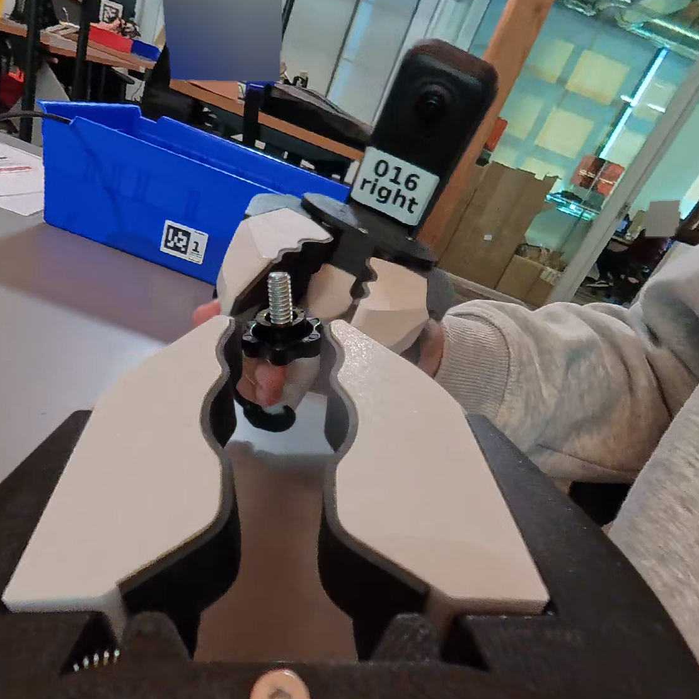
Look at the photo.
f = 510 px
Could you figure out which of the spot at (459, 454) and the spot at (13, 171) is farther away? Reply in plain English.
The spot at (13, 171), by depth.
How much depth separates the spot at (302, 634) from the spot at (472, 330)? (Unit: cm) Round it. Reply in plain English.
Roughly 14 centimeters.
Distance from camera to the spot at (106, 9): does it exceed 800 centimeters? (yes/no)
no
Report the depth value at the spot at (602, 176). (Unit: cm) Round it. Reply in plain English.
504 centimeters from the camera.
